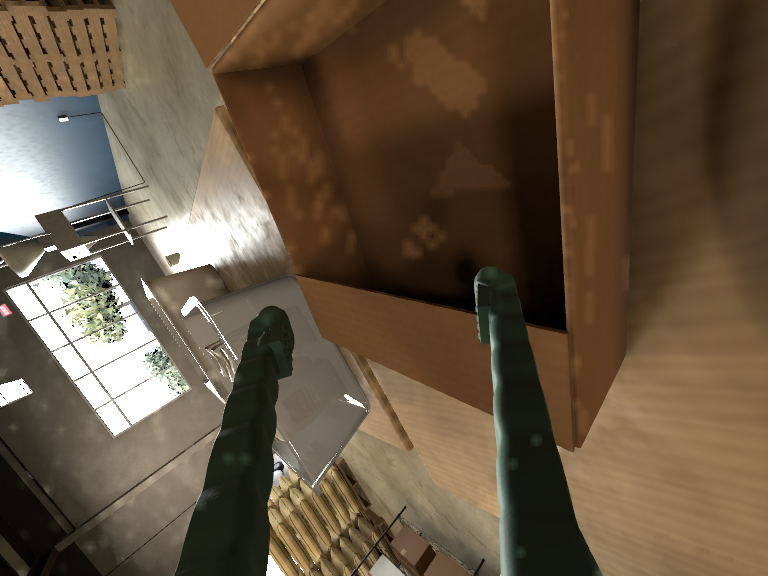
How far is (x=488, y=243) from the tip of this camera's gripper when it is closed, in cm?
15.8

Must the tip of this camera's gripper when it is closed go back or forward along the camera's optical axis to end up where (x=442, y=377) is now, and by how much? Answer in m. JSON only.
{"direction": "forward", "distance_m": 0.091}

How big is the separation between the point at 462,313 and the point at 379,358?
0.459 feet

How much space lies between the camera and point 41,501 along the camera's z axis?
9.00 meters

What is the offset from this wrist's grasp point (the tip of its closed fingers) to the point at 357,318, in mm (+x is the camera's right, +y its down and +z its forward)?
(-25, 20, 147)

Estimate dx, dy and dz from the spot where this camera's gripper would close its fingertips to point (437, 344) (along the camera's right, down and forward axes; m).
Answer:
(0.042, 0.033, 0.074)

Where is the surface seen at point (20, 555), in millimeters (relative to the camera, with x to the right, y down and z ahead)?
(-9627, 7084, 8618)

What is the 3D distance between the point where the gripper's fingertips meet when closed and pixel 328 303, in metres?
0.19

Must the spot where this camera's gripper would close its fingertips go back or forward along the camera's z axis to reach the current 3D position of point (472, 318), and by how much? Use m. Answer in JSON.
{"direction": "forward", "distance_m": 0.034}

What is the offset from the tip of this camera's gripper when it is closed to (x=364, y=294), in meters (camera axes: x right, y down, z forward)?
(-0.016, -0.004, 0.115)

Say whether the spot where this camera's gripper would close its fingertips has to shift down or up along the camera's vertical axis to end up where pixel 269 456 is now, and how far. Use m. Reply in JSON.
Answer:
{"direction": "down", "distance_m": 0.036}

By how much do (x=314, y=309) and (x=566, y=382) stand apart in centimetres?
27.9

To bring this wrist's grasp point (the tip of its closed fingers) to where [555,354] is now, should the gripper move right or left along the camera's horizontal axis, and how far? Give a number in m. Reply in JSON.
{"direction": "right", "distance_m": 0.094}

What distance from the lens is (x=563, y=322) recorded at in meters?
0.28

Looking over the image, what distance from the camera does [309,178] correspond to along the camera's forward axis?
374 mm

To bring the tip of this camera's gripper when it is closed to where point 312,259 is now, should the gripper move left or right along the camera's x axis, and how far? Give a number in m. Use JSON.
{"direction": "left", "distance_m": 0.084}

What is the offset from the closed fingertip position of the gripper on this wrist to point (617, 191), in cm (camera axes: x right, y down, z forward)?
(13.1, -6.4, 0.7)

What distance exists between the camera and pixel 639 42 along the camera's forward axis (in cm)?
17.1

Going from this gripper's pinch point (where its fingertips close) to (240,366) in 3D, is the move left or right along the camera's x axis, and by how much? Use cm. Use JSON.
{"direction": "left", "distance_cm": 5.3}

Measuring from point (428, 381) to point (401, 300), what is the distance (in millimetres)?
81
